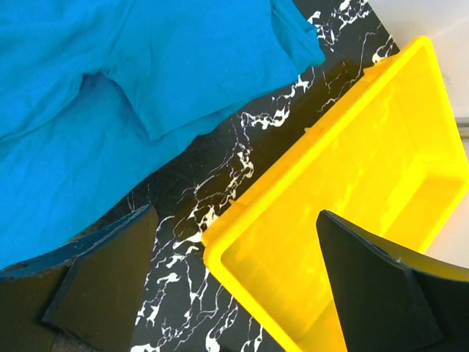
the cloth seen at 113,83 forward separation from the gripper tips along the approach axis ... 0.131m
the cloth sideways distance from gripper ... left 0.101m
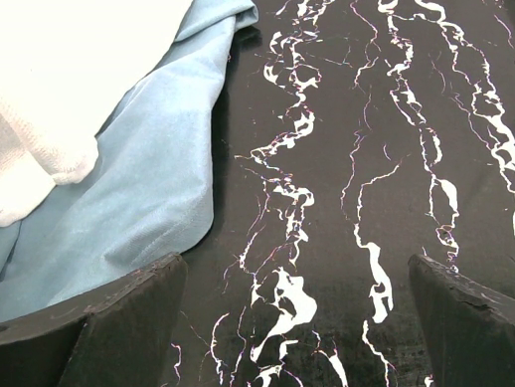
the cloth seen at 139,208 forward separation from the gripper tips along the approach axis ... 0.091m
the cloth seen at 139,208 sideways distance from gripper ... left 0.109m
